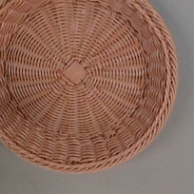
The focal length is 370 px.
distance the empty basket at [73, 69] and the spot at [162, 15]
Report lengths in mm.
155 millimetres
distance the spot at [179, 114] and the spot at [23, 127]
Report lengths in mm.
247 millimetres
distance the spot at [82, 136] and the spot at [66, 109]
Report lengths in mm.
49 millimetres
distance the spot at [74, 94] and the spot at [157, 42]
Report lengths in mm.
150 millimetres
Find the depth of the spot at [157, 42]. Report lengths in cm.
51.1 centimetres
